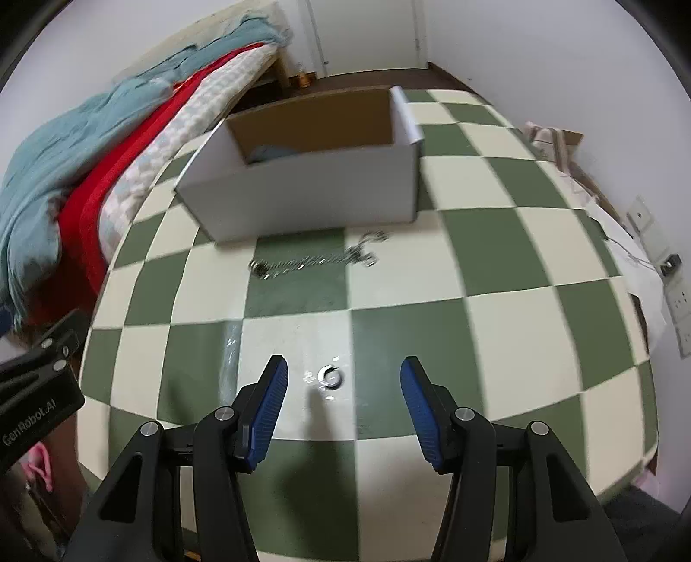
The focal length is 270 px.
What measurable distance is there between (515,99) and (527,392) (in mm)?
1351

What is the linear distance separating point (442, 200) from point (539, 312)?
0.393 ft

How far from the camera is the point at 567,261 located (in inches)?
6.27

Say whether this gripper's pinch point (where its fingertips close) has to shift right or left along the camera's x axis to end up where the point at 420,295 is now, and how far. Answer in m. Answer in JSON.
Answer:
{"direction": "right", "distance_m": 0.049}

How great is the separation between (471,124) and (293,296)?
312 millimetres

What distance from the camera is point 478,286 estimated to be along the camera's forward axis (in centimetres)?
16.4

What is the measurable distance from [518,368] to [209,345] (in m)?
0.209

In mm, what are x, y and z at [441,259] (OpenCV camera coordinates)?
(69, -24, 179)

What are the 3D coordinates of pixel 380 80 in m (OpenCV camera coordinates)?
(0.269, -1.569, 1.483)

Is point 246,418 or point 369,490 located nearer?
point 246,418

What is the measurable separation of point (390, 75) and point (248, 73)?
1.284m

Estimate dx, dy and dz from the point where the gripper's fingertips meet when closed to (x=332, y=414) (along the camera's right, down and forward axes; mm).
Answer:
(-8, 32, 12)

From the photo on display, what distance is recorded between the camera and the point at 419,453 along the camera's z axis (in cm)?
12.3

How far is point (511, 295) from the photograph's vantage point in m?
0.157

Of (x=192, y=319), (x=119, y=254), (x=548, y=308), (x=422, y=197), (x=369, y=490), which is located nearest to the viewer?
(x=369, y=490)

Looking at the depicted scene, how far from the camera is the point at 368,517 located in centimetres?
10.8

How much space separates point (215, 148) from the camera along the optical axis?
8.20 inches

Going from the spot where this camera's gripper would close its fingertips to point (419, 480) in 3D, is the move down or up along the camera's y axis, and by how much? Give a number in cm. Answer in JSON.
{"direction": "down", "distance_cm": 6.5}

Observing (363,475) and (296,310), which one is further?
(296,310)

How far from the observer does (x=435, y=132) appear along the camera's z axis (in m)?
0.261

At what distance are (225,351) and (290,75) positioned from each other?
2364 mm

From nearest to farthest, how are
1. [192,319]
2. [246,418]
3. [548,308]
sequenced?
[246,418]
[548,308]
[192,319]

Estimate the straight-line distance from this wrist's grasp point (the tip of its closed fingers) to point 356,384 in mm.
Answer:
25

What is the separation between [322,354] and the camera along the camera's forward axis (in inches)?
6.29

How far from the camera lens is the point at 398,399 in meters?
0.140

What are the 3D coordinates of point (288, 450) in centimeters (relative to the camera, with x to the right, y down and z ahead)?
(-3.2, 9.1, 13.4)
